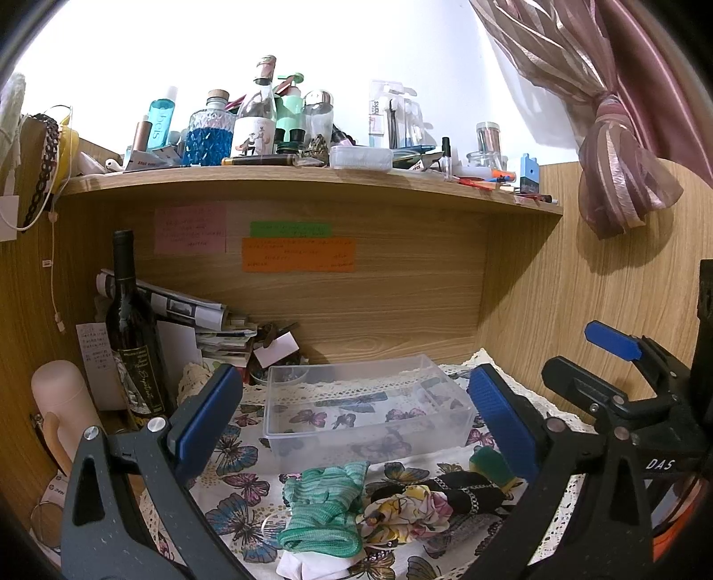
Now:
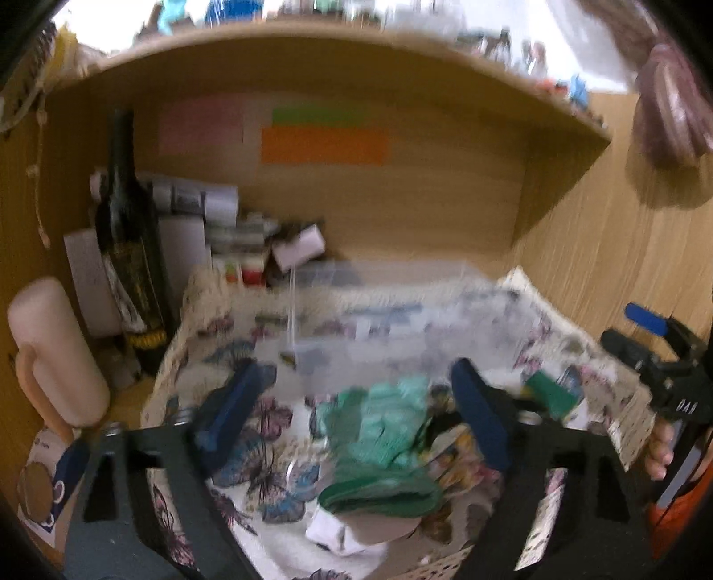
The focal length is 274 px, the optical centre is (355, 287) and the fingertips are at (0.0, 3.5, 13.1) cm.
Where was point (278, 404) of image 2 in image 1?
[258, 479]
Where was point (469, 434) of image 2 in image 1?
[397, 502]
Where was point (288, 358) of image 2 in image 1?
[265, 443]
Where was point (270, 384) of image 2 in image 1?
[252, 463]
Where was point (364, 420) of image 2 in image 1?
[315, 491]
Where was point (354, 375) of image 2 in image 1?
[322, 457]
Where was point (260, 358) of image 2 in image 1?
[244, 441]
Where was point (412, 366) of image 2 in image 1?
[373, 449]
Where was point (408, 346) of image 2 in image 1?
[370, 431]
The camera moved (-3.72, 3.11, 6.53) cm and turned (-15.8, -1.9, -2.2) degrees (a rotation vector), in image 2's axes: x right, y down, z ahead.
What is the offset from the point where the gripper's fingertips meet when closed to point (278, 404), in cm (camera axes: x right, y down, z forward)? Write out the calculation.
Match in image 1: (258, 479)
Lens distortion: too large to triangulate
Estimated depth ≈ 23.1 cm
Right of the camera ≈ -7.2 cm
Down from the camera ≈ 10.9 cm
Offset = (right, down, depth) - fingertips = (-7.2, 10.9, 23.1) - (0.0, 3.5, 13.1) = (-7.2, 7.4, 10.0) cm
Is that point where the fingertips would close? no
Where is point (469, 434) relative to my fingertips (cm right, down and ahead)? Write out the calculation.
Match in image 1: (397, 502)
Lens distortion: too large to triangulate
Estimated depth ≈ 13.6 cm
Right of the camera ≈ 6.8 cm
Down from the camera ≈ 8.8 cm
Offset = (right, down, depth) - fingertips = (6.8, 8.8, 13.6) - (0.0, 3.5, 13.1) = (6.8, 5.3, 0.5) cm
Is that point where the fingertips would close? no
